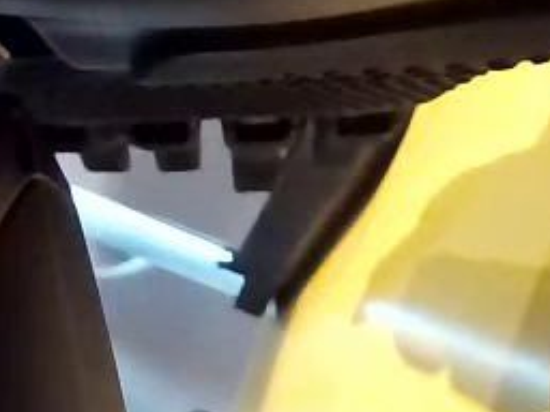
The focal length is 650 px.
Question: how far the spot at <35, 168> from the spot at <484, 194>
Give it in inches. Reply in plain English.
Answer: A straight line from the spot at <35, 168> to the spot at <484, 194> would be 5.2 in long.

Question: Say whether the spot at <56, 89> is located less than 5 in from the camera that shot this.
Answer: yes

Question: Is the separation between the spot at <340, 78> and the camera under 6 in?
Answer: yes

